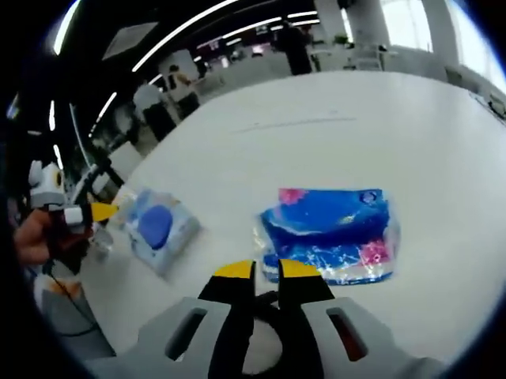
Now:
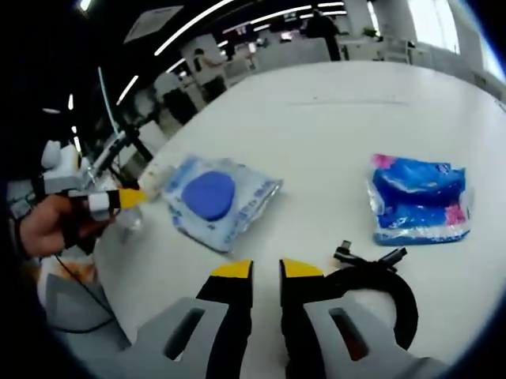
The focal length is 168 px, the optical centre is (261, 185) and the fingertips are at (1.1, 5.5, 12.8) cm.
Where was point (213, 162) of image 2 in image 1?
[160, 196]
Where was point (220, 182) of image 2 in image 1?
[163, 215]
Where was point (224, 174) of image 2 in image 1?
[166, 208]
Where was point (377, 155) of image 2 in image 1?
[285, 189]
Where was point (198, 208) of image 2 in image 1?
[148, 237]
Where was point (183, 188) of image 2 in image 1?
[139, 219]
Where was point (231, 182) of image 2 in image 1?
[169, 216]
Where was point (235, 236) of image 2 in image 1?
[165, 265]
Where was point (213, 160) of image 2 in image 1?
[161, 195]
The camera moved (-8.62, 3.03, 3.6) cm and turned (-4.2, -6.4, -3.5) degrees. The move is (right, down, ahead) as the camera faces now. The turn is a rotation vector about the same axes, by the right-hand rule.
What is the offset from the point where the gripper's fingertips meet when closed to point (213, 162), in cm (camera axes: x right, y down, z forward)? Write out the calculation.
Match in image 1: (160, 196)
Lens distortion: too large to triangulate
Depth by eye: about 28.3 cm
Right of the camera: about -8.4 cm
Down from the camera: about -4.0 cm
Offset = (right, down, depth) - fingertips = (-8.4, -4.0, 28.3) - (1.1, 5.5, 12.8) = (-9.5, -9.5, 15.5) cm
Would the fingertips close on that exact spot? no
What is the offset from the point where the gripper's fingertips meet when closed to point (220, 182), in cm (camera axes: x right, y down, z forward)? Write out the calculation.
Match in image 1: (163, 215)
Lens distortion: too large to triangulate
Depth by eye: about 23.3 cm
Right of the camera = (x - centre x) * depth / focal length = (220 - 261) * 23.3 / 168 = -5.7 cm
Down from the camera = (y - centre y) * depth / focal length = (182 - 185) * 23.3 / 168 = -0.4 cm
Offset = (right, down, depth) - fingertips = (-5.7, -0.4, 23.3) - (1.1, 5.5, 12.8) = (-6.8, -5.9, 10.5) cm
Would the fingertips close on that exact spot? no
